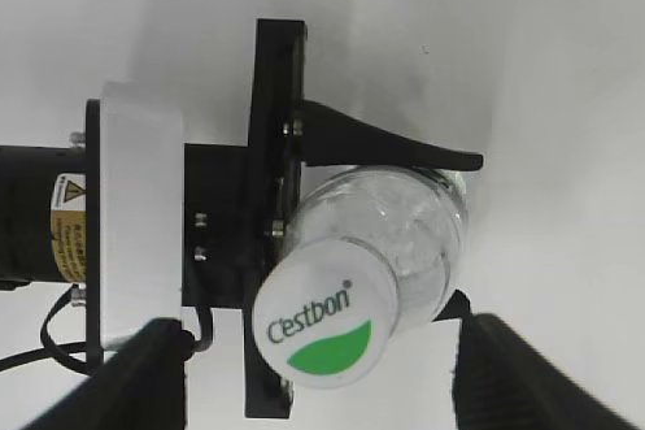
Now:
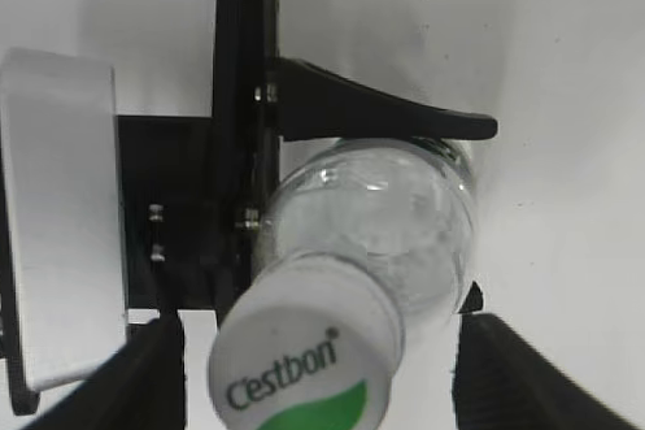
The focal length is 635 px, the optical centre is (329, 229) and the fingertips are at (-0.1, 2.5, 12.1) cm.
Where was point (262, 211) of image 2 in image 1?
[287, 221]
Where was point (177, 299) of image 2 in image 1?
[210, 298]
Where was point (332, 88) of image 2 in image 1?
[348, 126]
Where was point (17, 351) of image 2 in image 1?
[97, 314]
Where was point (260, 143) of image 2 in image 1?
[286, 168]
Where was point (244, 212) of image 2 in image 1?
[271, 223]
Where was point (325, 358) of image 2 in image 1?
[341, 303]
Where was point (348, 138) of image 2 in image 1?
[360, 165]
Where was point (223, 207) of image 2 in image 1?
[254, 218]
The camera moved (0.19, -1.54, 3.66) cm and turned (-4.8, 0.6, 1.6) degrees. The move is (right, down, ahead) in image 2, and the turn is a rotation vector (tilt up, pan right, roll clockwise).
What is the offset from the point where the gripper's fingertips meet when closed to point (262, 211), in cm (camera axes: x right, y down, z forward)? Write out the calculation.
In image 1: (287, 221)
Lens distortion: small
Without the rotation = (287, 221) rotated by (4.8, -0.6, -1.6) degrees = (279, 169)
Parallax in y = 169 - 211 = -42 px
Pixels from centre = 169 - 229 = -60 px
Depth = (focal length * move down - pixels from centre * move ahead) / parallax = (635 * (-1.54) - (-60) * 3.66) / (-42) = (-977.9 - (-219.6)) / (-42) = -758.3 / (-42) = 18.1 cm
Right of the camera = (x - centre x) * depth / focal length = (262 - 329) * 18.1 / 635 = -1.9 cm
Down from the camera = (y - centre y) * depth / focal length = (211 - 229) * 18.1 / 635 = -0.5 cm
From the fingertips = (right, down, depth) - fingertips = (-1.9, -0.5, 18.1) - (-0.1, 2.5, 12.1) = (-1.8, -3.0, 6.0) cm
Would closing now pinch that exact spot? no
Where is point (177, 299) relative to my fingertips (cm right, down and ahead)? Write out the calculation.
In image 1: (210, 298)
Lens distortion: small
Without the rotation = (210, 298) rotated by (4.8, -0.6, -1.6) degrees = (205, 248)
Parallax in y = 248 - 299 = -51 px
Pixels from centre = 248 - 229 = 19 px
Depth = (focal length * move down - pixels from centre * move ahead) / parallax = (635 * (-1.54) - 19 * 3.66) / (-51) = (-977.9 - 69.54) / (-51) = -1047.44 / (-51) = 20.5 cm
Right of the camera = (x - centre x) * depth / focal length = (177 - 329) * 20.5 / 635 = -4.9 cm
Down from the camera = (y - centre y) * depth / focal length = (299 - 229) * 20.5 / 635 = 2.3 cm
From the fingertips = (right, down, depth) - fingertips = (-4.9, 2.3, 20.5) - (-0.1, 2.5, 12.1) = (-4.8, -0.2, 8.4) cm
Would closing now pinch that exact spot? no
